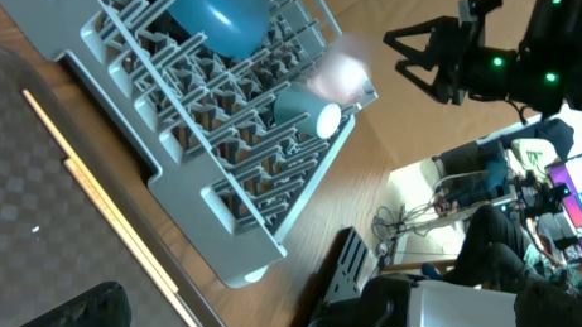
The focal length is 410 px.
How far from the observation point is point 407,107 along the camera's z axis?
0.959 metres

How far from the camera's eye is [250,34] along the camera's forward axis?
0.548 m

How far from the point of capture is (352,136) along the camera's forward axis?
90.6cm

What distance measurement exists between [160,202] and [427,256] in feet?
8.681

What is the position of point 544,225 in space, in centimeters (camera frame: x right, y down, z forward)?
(155.3, 37.9, 238.1)

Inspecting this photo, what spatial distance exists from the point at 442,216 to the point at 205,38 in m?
2.635

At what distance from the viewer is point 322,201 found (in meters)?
0.726

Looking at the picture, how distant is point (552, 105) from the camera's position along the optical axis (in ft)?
1.353

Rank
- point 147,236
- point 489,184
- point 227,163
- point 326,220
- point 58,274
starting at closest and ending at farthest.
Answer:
point 58,274
point 147,236
point 227,163
point 326,220
point 489,184

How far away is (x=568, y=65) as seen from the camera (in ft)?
1.318

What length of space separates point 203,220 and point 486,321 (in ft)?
1.083

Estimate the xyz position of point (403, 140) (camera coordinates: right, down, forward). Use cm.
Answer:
(28.3, -5.7, 101.1)

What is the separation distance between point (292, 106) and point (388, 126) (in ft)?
1.485

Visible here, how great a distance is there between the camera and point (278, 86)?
580 mm

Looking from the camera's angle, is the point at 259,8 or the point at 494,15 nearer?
the point at 259,8

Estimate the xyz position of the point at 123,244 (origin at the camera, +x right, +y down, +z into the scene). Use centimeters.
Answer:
(-16.3, 7.9, 41.6)

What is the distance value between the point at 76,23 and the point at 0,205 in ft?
0.564

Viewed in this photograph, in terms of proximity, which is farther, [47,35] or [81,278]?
[47,35]

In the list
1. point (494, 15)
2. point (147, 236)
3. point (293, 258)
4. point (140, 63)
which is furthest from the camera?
point (494, 15)

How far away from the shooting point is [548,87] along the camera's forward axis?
16.13 inches

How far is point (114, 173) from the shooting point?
427mm

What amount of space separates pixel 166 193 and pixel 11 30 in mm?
212

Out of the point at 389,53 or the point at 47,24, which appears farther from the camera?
the point at 389,53
